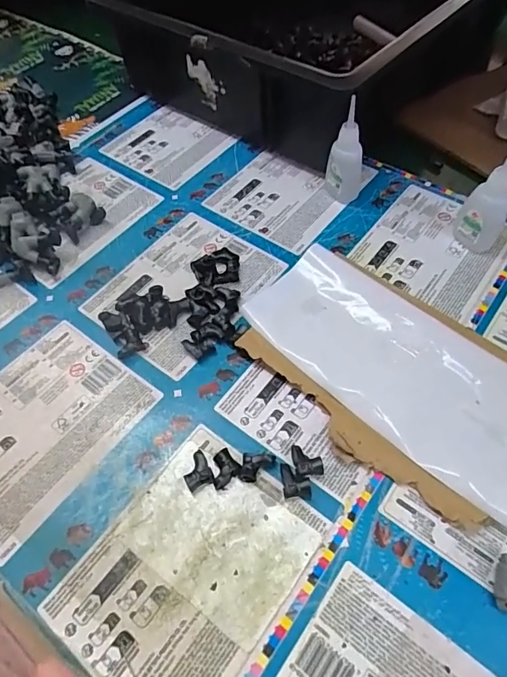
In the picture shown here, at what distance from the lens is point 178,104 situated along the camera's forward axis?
488 mm

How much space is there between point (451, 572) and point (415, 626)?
35 millimetres

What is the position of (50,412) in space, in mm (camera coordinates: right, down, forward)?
(-138, 50, 308)

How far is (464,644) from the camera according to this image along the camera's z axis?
0.225 m

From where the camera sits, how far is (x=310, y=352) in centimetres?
31.1

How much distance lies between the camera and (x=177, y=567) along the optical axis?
25.1 cm

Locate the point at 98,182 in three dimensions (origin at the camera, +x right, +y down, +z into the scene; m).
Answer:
(-0.149, -0.149, 0.434)

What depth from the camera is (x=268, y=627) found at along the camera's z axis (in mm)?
234

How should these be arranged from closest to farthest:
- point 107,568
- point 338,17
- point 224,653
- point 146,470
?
point 224,653 < point 107,568 < point 146,470 < point 338,17

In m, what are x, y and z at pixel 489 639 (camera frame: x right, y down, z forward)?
(0.118, 0.150, 0.226)

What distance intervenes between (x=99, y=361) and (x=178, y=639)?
0.598 feet

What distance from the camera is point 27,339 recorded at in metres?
0.341

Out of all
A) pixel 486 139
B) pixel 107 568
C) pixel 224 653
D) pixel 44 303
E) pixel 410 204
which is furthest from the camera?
pixel 486 139

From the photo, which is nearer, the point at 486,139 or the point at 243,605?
the point at 243,605

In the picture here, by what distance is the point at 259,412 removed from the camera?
300mm

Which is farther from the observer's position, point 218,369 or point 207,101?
point 207,101

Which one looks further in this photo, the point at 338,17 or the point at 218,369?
the point at 338,17

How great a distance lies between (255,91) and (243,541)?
364mm

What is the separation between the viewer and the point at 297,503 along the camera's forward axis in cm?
26.6

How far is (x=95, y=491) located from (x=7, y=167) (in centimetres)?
29.9

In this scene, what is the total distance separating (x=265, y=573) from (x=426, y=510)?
0.099 m

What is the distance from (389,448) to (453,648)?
102mm

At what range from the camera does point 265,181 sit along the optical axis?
425 mm
